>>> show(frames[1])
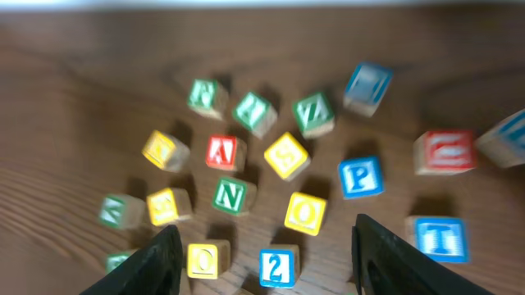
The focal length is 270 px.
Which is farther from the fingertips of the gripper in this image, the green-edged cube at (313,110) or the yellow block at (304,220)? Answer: the green-edged cube
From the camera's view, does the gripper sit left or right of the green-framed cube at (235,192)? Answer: right
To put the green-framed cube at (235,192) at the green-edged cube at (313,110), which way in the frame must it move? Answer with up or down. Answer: up
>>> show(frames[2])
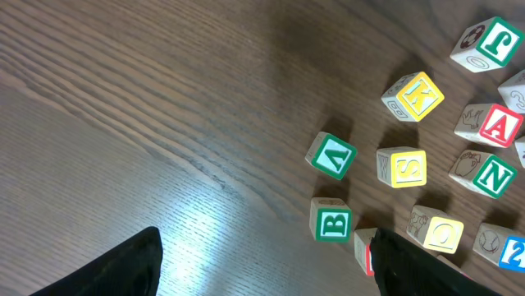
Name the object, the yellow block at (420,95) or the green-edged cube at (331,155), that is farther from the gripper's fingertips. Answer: the yellow block
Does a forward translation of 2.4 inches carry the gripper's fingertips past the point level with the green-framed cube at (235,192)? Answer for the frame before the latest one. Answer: nope
